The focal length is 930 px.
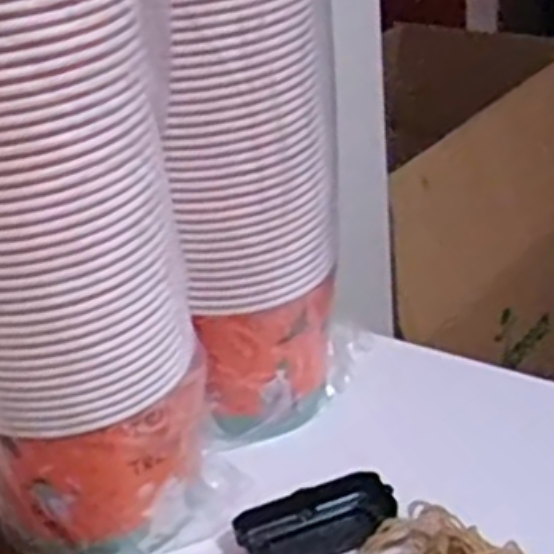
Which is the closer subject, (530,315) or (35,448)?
(35,448)

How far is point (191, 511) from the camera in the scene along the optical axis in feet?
2.15

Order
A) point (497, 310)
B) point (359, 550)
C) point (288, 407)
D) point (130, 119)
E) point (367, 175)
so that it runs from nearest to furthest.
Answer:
point (130, 119), point (359, 550), point (288, 407), point (367, 175), point (497, 310)

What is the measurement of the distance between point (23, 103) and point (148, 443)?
9.58 inches

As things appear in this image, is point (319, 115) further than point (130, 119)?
Yes

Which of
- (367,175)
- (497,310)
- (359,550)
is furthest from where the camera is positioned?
(497,310)

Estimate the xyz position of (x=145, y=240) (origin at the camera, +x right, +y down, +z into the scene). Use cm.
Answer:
(-7.7, -2.1, 54.2)

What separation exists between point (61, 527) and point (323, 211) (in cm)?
28.8

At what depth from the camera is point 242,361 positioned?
695mm

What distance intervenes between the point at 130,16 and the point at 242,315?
246 mm

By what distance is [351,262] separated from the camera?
1.20 m

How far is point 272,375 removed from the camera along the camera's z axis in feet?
2.35

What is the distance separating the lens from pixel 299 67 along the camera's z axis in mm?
614

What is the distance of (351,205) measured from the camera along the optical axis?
45.76 inches

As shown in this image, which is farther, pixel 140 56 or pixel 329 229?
pixel 329 229

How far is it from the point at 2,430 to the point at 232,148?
0.23 m

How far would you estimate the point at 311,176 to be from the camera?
659 millimetres

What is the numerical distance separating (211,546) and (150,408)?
0.420 ft

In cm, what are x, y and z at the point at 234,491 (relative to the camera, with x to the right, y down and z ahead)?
(-3.2, 16.0, 69.8)

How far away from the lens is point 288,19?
1.948 feet

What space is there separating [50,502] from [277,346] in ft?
0.66

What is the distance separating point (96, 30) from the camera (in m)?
0.47

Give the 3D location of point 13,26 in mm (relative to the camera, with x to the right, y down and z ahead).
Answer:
(-128, -122, 447)
